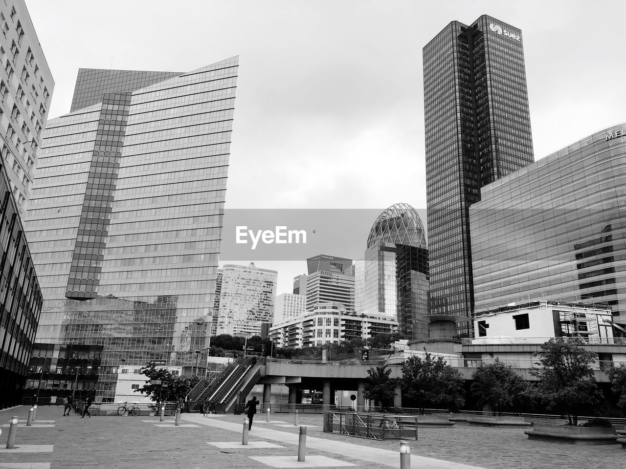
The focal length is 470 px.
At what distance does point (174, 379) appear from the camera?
52.6 metres

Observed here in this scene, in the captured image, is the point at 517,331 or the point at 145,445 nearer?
the point at 145,445

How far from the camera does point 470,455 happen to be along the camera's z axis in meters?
18.7

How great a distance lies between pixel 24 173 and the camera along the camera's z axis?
6053cm

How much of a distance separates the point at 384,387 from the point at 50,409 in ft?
136

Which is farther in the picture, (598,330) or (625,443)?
(598,330)

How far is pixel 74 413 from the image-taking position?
1816 inches

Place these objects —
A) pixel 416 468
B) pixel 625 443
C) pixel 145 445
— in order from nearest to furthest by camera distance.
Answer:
pixel 416 468 < pixel 145 445 < pixel 625 443

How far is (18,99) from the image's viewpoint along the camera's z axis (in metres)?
55.8

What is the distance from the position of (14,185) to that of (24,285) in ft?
44.8

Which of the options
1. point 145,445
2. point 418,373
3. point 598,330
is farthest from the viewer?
point 598,330

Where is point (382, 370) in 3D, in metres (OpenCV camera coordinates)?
(7.11, 13.95, 48.03)

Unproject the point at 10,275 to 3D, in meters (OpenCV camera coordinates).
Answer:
(-27.58, 3.72, 42.59)

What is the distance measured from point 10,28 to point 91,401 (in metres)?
41.0

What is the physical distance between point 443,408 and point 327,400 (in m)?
15.4

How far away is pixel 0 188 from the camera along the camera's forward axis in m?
35.7

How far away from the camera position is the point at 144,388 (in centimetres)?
5097

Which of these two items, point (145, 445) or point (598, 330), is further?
point (598, 330)

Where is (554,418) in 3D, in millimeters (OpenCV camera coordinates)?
(24424, 18634, 47281)

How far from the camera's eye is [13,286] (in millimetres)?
44750

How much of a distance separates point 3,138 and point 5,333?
75.0 feet

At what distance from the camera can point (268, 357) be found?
5862 centimetres

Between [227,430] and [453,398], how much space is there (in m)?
25.2
